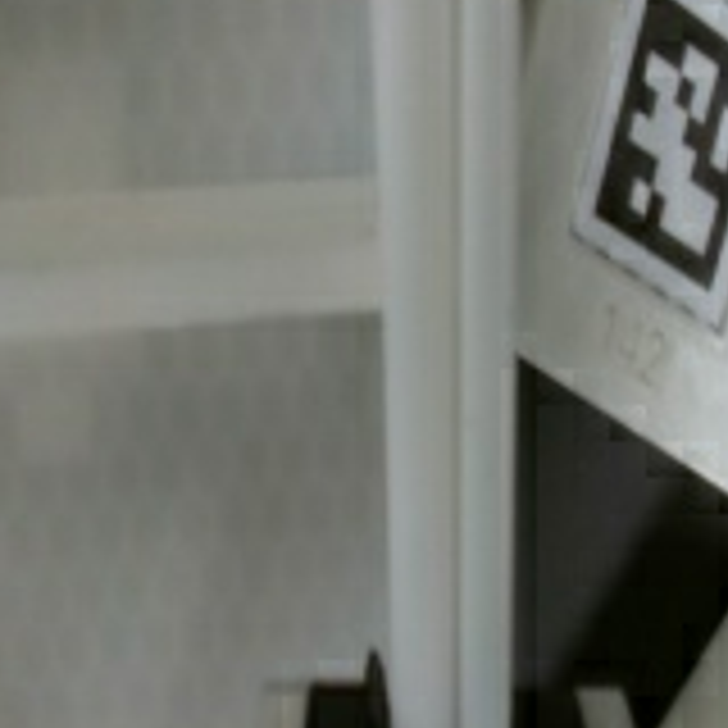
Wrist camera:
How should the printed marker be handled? Keep it flat, clean and uncovered.
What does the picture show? A blurry close-up of a pale upright post and crossbar against a grey surface, with a black-and-white square marker on a pale panel at the upper right and dark areas below it.
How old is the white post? Can't tell from the photo.
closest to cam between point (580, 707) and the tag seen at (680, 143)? point (580, 707)
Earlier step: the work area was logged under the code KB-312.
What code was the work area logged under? It was logged under KB-312.
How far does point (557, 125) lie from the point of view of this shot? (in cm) 11.2 cm
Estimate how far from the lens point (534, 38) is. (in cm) 11.0 cm
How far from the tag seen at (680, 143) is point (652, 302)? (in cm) 1.5 cm
